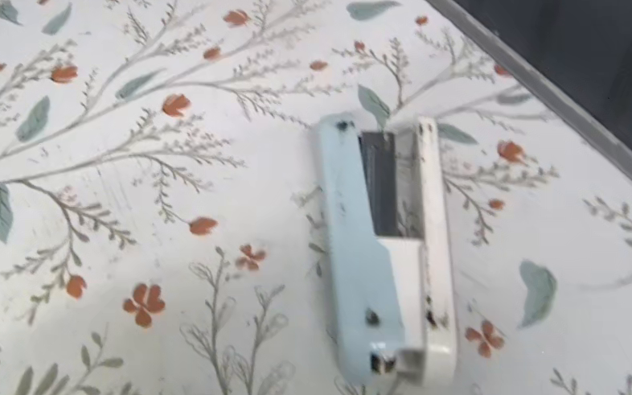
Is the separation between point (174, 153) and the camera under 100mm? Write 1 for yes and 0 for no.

0

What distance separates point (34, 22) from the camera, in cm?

Approx. 31.7cm

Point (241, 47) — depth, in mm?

Approx. 302mm

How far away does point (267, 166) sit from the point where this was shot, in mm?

Approx. 254mm

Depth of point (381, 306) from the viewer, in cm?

Approx. 18.5cm

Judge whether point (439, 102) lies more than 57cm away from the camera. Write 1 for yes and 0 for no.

0

